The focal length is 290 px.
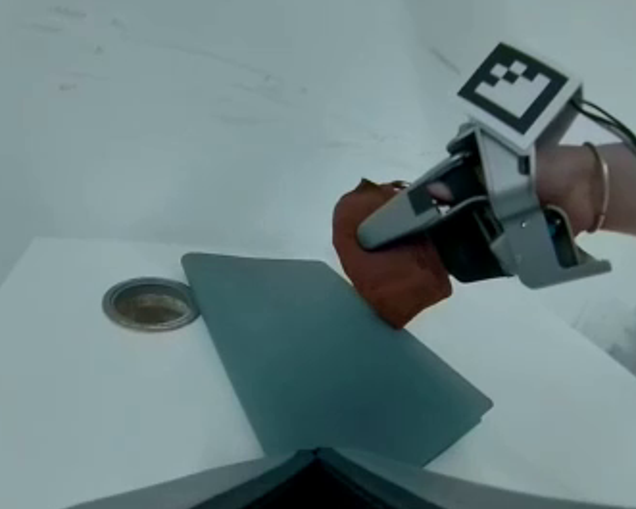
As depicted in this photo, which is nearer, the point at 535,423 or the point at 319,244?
the point at 535,423

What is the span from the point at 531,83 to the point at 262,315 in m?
0.227

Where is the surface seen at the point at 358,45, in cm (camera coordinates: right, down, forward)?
(4.5, -24.7, 31.2)

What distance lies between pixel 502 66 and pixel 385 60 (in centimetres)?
21.7

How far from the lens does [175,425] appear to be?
0.106 m

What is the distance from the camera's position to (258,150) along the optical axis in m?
0.312

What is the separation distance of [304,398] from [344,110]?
0.321m

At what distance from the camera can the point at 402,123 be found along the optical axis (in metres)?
0.379

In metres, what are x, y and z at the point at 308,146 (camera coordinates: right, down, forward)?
(-0.011, -0.125, 0.336)

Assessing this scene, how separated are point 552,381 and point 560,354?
124mm

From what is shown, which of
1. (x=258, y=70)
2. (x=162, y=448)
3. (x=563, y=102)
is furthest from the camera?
(x=258, y=70)

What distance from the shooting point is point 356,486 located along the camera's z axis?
6.8 cm

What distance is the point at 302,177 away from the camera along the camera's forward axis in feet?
1.134

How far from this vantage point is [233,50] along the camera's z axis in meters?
0.262

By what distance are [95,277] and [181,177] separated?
5.38 inches

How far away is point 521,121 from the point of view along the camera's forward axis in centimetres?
14.8

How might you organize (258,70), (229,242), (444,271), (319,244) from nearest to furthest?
(444,271) < (258,70) < (229,242) < (319,244)

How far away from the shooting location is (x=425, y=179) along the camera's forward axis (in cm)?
19.8

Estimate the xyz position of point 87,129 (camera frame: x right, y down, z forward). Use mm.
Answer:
(-210, -124, 226)

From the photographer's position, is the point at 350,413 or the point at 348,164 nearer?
the point at 350,413

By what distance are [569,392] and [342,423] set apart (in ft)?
1.080

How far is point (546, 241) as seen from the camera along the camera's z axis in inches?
6.18

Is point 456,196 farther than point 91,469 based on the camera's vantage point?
Yes
